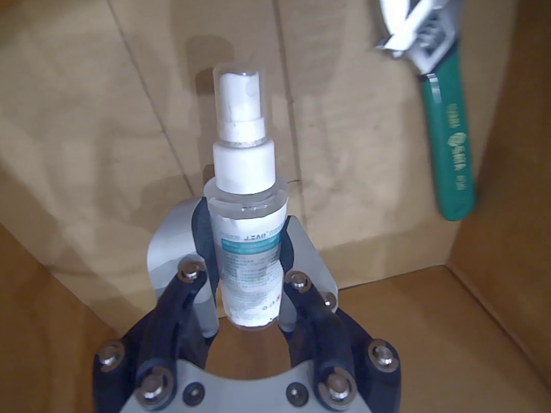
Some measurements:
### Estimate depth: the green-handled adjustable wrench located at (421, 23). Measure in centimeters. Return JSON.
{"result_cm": 9.7}

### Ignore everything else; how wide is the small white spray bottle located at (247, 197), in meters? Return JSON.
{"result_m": 0.037}

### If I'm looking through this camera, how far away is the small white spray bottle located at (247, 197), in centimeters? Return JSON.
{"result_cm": 10.5}

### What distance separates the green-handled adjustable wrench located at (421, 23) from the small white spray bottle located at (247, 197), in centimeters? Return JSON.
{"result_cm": 10.7}

